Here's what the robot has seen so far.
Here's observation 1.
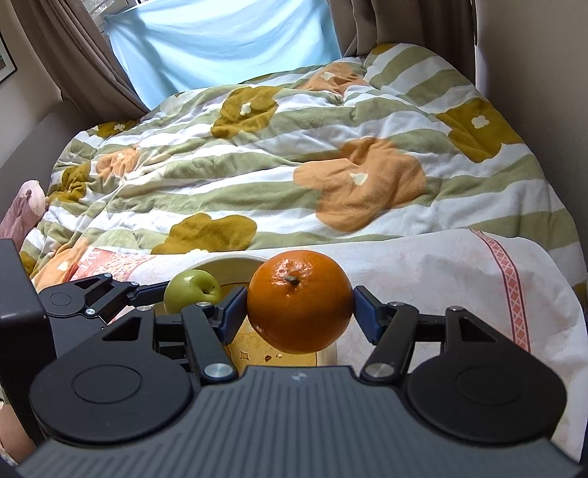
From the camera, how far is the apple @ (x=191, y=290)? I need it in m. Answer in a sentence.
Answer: From the viewpoint of this photo, the apple @ (x=191, y=290) is 0.188 m away.
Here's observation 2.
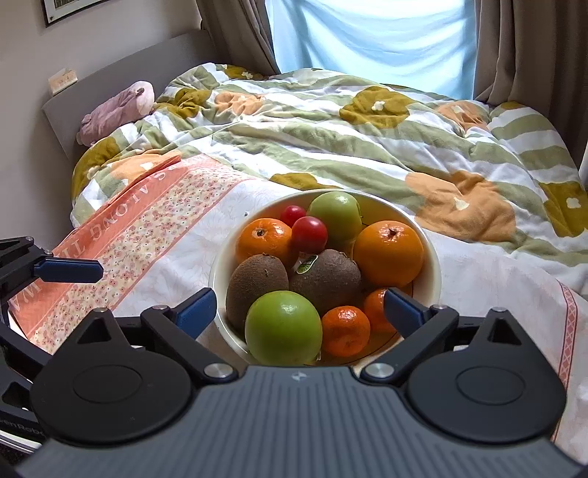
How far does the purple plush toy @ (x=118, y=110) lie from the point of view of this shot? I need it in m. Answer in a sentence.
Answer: From the lens, the purple plush toy @ (x=118, y=110) is about 0.929 m away.
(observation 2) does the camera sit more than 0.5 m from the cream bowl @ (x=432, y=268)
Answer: No.
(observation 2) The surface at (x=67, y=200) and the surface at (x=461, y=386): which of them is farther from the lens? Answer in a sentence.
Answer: Ranking the surface at (x=67, y=200) and the surface at (x=461, y=386) by depth, the farther comes out as the surface at (x=67, y=200).
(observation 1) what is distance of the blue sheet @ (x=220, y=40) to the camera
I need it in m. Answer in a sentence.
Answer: The z-distance from the camera to the blue sheet @ (x=220, y=40) is 1.121 m.
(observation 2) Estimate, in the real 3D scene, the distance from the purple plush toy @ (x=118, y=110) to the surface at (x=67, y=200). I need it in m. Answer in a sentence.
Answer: Between the purple plush toy @ (x=118, y=110) and the surface at (x=67, y=200), the distance is 0.476 m.
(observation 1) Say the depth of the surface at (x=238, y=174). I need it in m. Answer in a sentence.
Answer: Relative to the camera, the surface at (x=238, y=174) sits at a depth of 0.702 m.
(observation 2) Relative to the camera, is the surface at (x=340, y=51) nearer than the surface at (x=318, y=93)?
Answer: No.
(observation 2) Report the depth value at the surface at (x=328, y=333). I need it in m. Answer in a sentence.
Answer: From the lens, the surface at (x=328, y=333) is about 0.182 m away.
